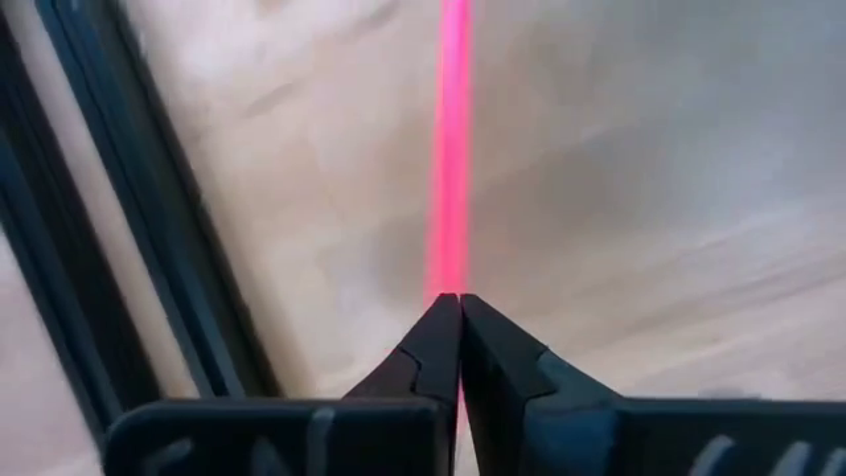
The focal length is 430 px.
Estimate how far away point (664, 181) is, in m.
0.137
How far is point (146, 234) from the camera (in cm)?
15.9
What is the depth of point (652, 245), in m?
0.140
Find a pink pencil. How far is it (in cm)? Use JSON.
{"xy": [451, 146], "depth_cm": 14.9}
